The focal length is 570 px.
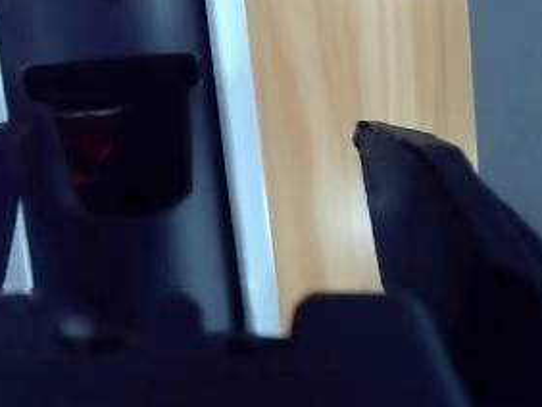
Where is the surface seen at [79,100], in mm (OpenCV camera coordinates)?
(-42, -22, 119)

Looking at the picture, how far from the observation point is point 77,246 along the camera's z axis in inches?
4.77

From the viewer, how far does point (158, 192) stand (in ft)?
0.428

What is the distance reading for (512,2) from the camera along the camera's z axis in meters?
1.626

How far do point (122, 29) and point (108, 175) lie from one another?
0.107 ft

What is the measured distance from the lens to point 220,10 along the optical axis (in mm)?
136

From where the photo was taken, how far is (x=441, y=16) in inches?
18.17

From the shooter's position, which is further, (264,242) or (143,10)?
(264,242)

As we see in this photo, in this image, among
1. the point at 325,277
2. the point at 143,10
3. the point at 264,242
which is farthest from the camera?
the point at 325,277

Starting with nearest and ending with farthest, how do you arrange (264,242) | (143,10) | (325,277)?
1. (143,10)
2. (264,242)
3. (325,277)

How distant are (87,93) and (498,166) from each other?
1672mm

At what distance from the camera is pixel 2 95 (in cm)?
11.2

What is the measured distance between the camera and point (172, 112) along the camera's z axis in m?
0.131

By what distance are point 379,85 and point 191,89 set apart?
1.069 feet

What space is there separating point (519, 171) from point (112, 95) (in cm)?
173.6

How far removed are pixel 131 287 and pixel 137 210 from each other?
0.017 meters

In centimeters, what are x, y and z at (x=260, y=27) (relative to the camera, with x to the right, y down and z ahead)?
(-0.7, -11.7, 37.9)

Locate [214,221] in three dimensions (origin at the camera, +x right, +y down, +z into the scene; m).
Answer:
(-0.014, 0.004, 0.139)

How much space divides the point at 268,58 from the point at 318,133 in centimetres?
6.6

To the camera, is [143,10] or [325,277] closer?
[143,10]

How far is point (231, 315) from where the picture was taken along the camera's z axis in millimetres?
145

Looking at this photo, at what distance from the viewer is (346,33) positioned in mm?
416
